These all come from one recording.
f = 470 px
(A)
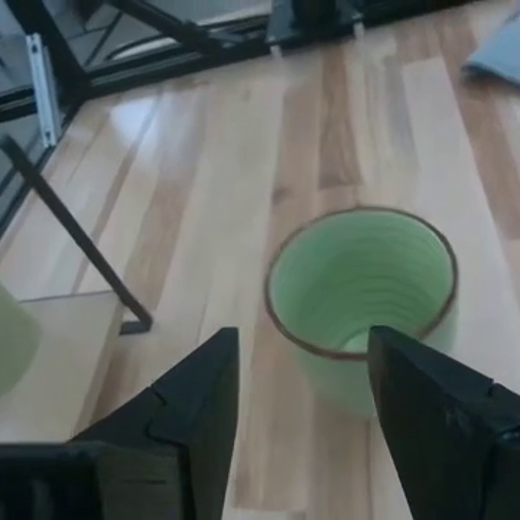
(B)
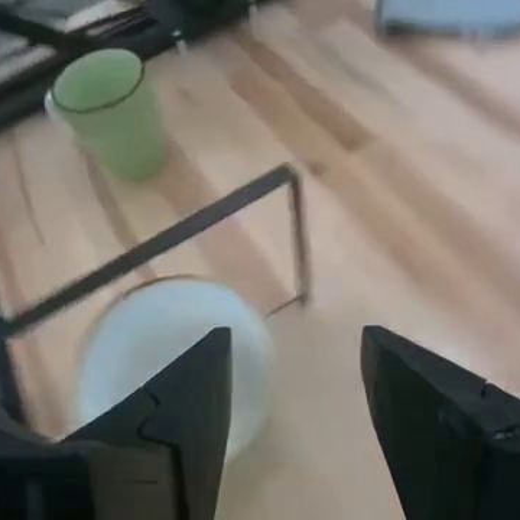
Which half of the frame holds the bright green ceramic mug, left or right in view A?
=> Right.
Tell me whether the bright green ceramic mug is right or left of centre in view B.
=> Left.
